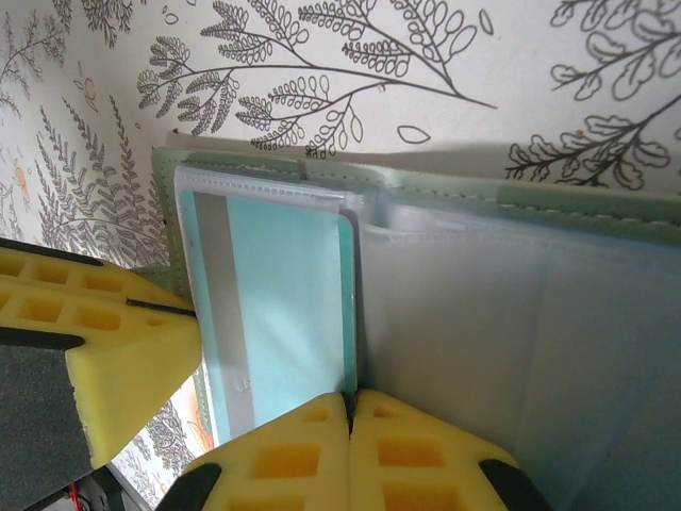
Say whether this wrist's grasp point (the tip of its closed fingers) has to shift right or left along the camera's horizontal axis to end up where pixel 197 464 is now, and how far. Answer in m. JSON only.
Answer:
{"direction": "left", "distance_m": 0.024}

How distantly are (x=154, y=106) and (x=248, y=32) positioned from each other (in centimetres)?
4.9

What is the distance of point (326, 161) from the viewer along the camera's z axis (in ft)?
0.286

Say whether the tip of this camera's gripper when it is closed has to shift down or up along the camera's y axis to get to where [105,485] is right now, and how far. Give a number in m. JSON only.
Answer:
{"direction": "down", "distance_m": 0.129}

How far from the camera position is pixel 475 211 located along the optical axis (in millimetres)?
68

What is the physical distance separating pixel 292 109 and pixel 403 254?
4.1 cm

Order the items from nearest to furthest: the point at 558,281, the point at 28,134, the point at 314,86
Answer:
the point at 558,281 → the point at 314,86 → the point at 28,134

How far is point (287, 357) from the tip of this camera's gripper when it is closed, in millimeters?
20

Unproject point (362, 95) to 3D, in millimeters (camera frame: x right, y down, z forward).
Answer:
(3, -30, 78)

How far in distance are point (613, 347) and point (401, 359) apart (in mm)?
37

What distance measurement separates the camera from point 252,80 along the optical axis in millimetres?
95

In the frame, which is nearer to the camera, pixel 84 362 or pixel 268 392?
pixel 84 362

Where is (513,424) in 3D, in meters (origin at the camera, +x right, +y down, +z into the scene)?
(0.030, 0.030, 0.073)

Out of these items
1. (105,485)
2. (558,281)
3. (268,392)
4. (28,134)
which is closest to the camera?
(558,281)

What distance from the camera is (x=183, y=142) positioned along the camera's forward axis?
120 mm

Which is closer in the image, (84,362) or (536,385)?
(536,385)

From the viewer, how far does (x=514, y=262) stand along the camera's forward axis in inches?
2.55

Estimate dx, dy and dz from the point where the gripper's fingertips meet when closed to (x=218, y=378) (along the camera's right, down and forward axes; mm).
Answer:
(-39, 2, 32)

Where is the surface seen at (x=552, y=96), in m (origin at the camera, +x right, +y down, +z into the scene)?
(0.030, -0.022, 0.058)

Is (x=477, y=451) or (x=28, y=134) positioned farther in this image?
(x=28, y=134)

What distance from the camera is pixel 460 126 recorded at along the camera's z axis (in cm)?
6.8

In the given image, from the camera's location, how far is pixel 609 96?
5.4 cm

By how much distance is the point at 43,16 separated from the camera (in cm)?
15.6

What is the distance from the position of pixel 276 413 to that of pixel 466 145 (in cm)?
8.4

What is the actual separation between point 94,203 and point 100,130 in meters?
0.037

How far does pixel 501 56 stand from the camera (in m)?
0.061

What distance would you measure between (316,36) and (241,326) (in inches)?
2.81
